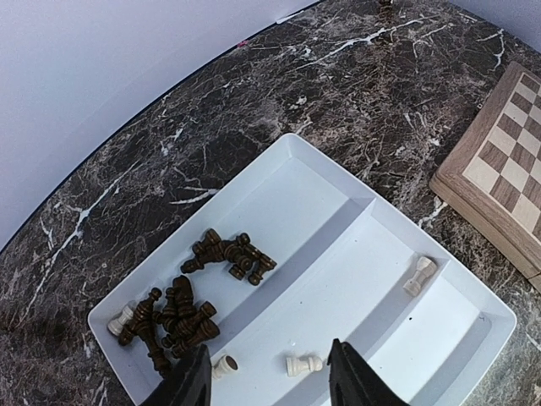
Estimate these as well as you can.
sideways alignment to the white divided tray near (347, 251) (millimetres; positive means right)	69
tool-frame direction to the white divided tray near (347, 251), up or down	down
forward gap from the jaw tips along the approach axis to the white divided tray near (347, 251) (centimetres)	14.3
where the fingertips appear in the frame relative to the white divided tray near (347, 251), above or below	below
